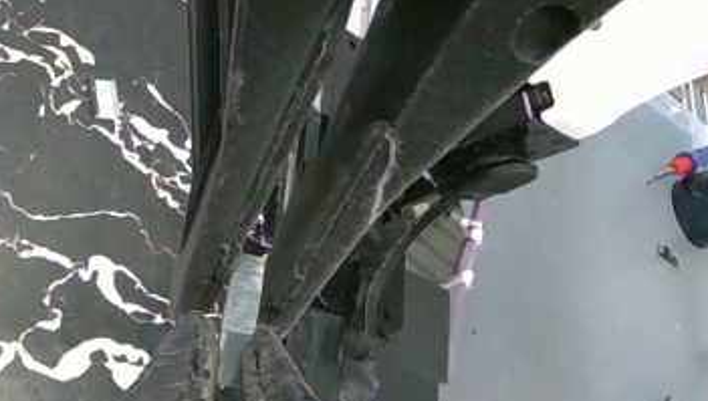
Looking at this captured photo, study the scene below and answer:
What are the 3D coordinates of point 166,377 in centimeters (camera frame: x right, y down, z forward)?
(-2.4, 2.3, 10.9)

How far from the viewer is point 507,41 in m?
0.128

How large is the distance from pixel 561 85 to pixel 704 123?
2.049 feet

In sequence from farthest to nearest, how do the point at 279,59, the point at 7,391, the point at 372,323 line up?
the point at 372,323 > the point at 7,391 > the point at 279,59

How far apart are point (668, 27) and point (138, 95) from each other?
258 millimetres

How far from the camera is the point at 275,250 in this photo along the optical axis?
0.165 meters

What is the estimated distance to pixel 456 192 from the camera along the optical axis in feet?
1.579

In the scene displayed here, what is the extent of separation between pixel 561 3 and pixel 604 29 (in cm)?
31.0

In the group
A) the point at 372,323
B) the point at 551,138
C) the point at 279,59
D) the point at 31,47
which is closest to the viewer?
the point at 279,59

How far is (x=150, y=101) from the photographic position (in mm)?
462

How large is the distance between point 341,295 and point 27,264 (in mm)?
191

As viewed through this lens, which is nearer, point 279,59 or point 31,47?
point 279,59

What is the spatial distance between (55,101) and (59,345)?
12.3 centimetres

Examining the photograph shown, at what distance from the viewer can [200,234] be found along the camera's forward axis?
14.7 cm

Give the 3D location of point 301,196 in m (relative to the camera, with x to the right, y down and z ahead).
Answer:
(-0.010, -0.001, 0.163)

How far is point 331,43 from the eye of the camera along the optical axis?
12.9 cm

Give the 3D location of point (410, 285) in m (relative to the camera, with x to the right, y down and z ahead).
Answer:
(0.034, 0.054, 0.560)

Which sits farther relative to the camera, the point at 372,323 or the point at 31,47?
the point at 372,323

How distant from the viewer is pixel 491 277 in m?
0.623

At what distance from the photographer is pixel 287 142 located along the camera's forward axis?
0.138m

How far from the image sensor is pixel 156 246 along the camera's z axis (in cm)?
43.3

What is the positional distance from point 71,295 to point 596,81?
0.861 ft
